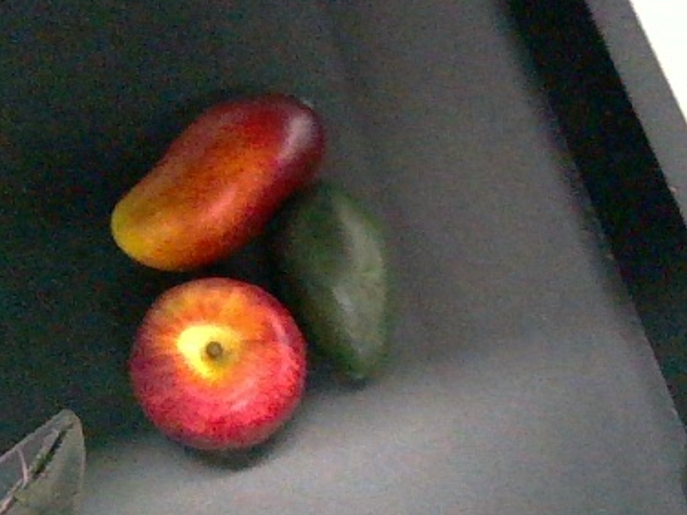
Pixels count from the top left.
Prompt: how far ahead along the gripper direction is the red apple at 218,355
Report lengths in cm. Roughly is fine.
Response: 16 cm or so.

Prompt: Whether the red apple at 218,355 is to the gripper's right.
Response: nope

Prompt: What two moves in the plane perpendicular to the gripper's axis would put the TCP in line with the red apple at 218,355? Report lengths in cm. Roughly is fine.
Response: Go 5 cm left and 10 cm down.

